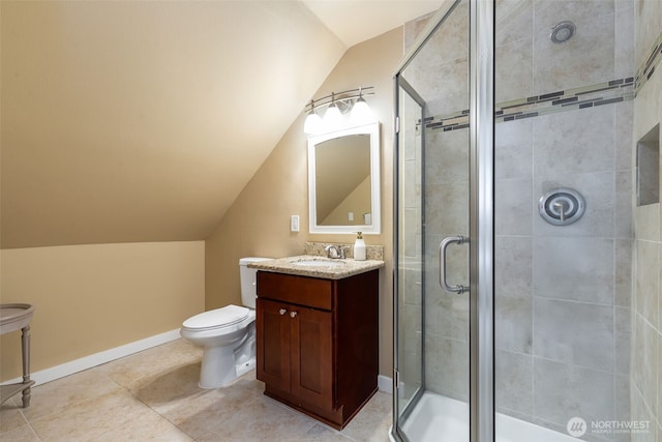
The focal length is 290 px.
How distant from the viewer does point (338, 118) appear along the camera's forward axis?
207cm

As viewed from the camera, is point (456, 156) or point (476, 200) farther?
point (456, 156)

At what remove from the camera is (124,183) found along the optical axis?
1995 millimetres

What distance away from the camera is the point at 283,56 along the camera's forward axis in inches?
74.5

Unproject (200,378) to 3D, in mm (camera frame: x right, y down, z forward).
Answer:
(-904, 1086, 2010)

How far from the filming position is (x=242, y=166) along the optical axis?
246 centimetres

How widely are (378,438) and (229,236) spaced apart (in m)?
2.04

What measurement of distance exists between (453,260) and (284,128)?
5.58 feet

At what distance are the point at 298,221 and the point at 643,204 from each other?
1.89 metres

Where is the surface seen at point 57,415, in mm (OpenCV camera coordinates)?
(-1520, 1080, 1616)

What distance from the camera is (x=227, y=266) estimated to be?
9.30ft

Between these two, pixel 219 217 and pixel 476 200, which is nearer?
pixel 476 200

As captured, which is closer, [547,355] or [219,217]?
[547,355]

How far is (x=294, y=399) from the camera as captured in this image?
1.66 meters

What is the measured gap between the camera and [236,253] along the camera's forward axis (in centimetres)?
275

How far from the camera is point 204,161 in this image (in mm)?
2225

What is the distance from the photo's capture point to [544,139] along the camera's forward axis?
4.33 feet

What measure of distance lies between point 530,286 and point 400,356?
0.73m

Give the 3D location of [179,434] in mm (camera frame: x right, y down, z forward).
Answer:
(-767, 1078, 1472)

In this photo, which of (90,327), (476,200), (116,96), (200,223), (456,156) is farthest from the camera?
(200,223)

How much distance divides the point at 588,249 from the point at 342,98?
1650 millimetres

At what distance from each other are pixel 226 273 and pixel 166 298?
0.57 metres

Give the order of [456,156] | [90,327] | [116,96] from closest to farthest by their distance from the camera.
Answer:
[456,156] < [116,96] < [90,327]
